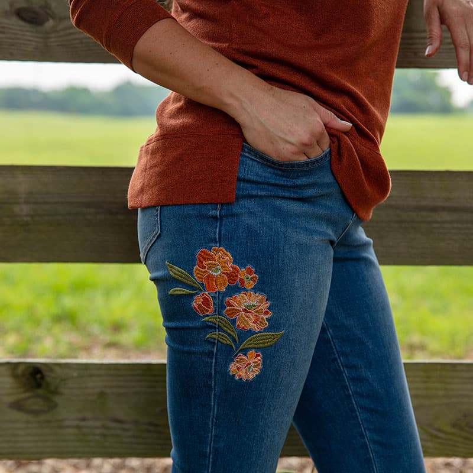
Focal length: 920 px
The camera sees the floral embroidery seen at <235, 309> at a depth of 126 cm.
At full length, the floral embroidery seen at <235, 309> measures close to 18 cm.
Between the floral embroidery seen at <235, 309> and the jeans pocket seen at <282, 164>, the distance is 21 cm.
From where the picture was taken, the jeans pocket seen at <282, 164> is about 127 cm away.
